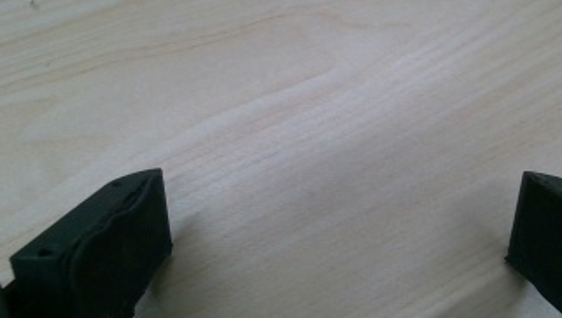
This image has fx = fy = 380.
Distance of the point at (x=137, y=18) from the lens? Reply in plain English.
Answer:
The estimated depth of the point at (x=137, y=18) from the camera is 0.14 m.
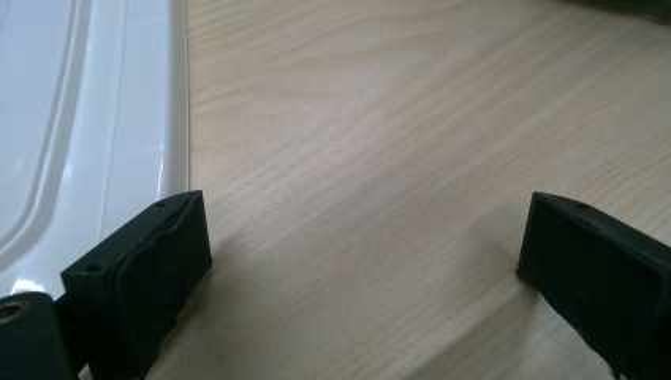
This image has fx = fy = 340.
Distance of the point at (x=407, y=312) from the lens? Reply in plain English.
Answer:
The estimated depth of the point at (x=407, y=312) from the camera is 0.10 m.
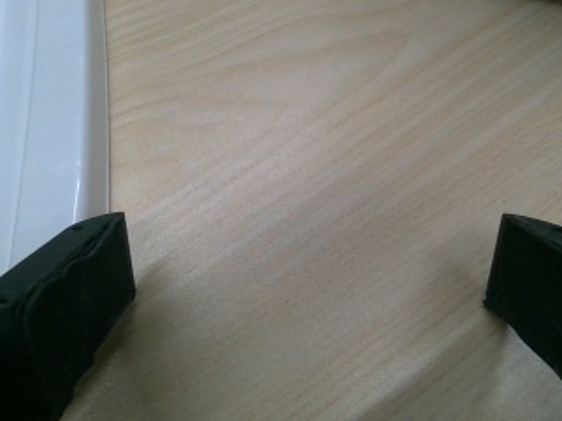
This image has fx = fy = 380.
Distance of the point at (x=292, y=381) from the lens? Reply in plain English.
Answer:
The estimated depth of the point at (x=292, y=381) from the camera is 0.09 m.
